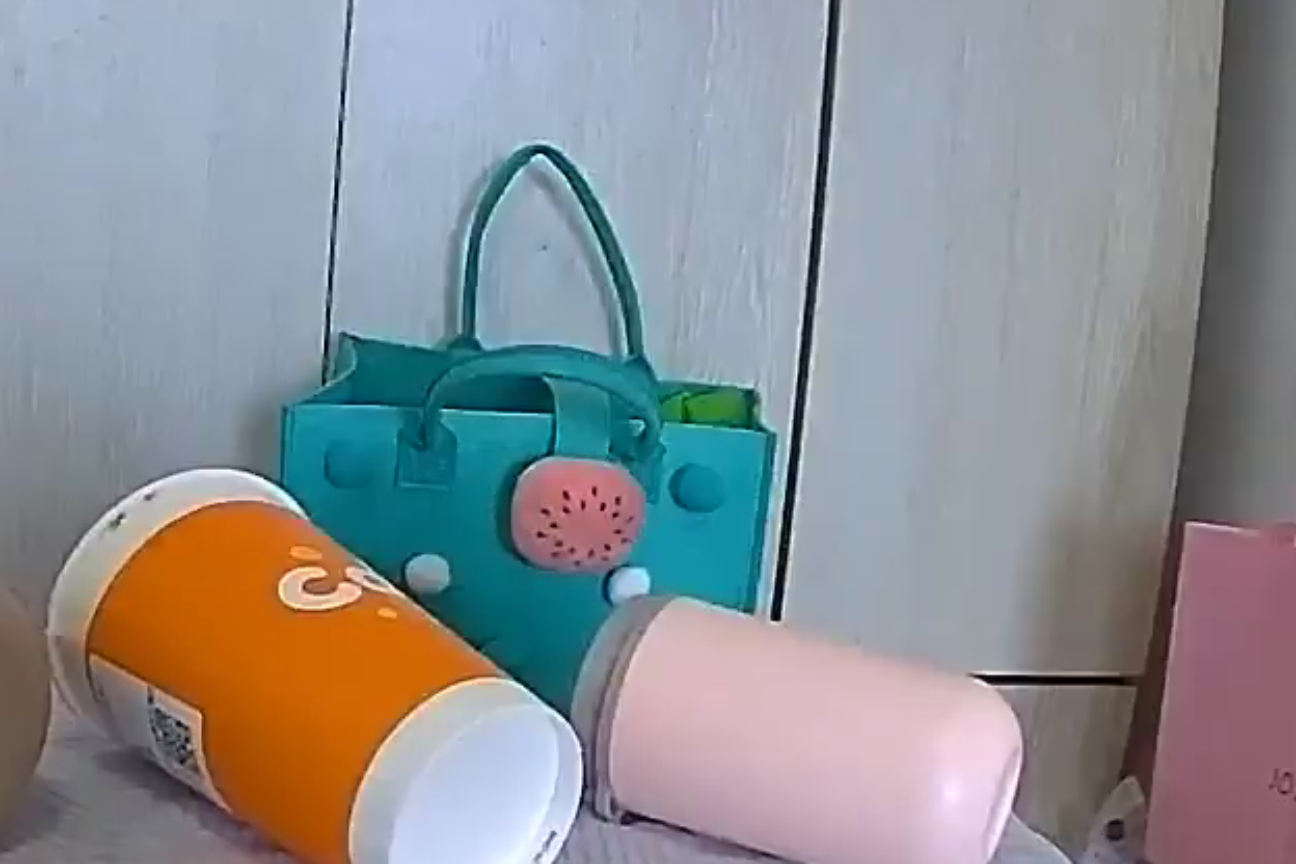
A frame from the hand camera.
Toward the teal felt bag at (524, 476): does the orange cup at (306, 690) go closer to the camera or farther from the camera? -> farther
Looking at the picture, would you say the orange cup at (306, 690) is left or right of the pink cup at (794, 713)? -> left
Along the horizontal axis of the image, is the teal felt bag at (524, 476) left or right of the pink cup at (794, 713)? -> left
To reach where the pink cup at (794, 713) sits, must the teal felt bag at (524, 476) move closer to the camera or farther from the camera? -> closer
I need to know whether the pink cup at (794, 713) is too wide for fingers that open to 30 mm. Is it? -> yep
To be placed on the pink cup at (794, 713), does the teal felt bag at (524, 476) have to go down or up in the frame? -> down
